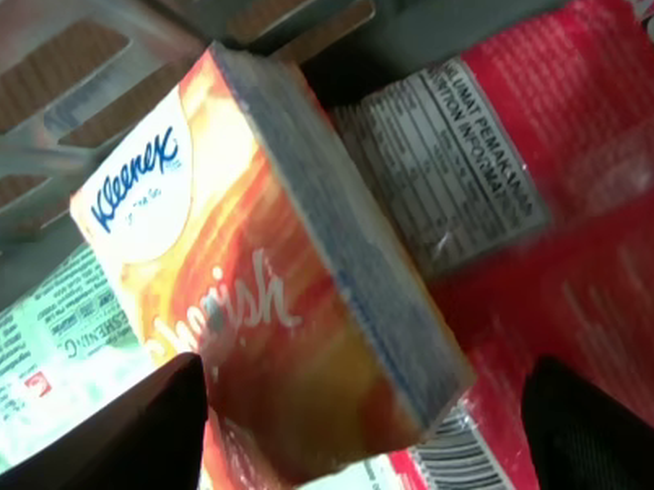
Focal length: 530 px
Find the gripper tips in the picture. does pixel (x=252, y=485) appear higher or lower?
Lower
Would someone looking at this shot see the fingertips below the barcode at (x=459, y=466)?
No
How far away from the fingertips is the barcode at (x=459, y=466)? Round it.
Approximately 0.04 metres
